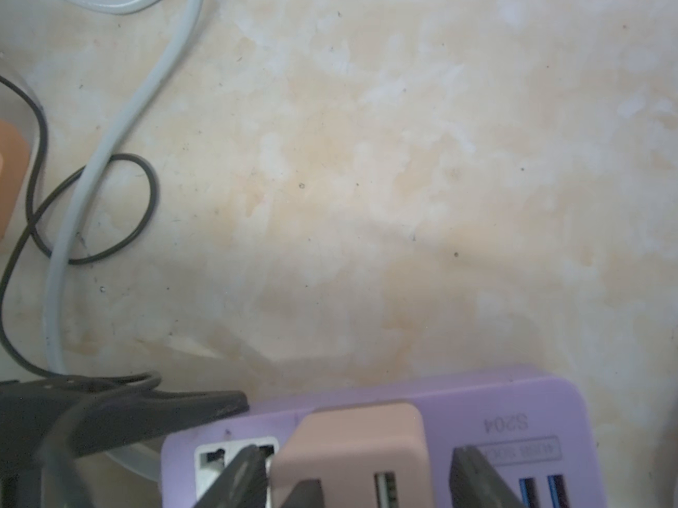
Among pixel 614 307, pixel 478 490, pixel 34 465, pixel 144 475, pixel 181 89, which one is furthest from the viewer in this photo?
pixel 181 89

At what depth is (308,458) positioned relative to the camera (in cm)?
8.2

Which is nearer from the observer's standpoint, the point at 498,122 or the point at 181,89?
the point at 498,122

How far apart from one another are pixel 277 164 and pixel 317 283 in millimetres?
59

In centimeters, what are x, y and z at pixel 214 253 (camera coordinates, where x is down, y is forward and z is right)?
(0.0, 17.4, -6.0)

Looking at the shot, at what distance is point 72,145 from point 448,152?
0.195 m

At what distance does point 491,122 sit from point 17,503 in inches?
8.32

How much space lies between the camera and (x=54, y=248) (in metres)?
0.182

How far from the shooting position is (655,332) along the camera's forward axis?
140 mm

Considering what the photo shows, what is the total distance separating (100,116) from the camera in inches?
7.53

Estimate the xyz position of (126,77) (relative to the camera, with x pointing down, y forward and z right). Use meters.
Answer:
(-0.088, 0.192, -0.113)

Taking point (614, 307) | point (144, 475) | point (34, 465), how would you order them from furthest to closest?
point (144, 475), point (614, 307), point (34, 465)

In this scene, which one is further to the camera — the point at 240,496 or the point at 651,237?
the point at 651,237

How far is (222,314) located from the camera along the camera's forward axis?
0.170 meters

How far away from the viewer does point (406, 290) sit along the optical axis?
0.519 feet

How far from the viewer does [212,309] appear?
171 mm

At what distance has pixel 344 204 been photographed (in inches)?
6.56

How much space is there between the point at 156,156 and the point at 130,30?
0.230 ft

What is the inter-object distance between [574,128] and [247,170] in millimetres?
156

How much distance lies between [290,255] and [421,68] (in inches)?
4.20

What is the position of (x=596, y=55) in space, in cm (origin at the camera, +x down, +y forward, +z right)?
(-8.7, 15.6, 12.1)

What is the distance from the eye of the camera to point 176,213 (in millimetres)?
179
